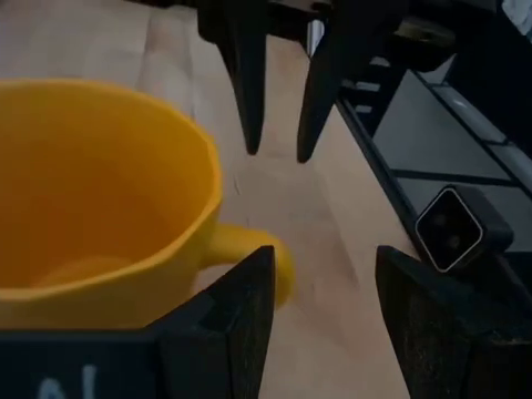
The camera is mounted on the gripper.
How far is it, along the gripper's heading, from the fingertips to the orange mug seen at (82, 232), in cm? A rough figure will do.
4 centimetres
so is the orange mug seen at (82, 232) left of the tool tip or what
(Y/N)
Y
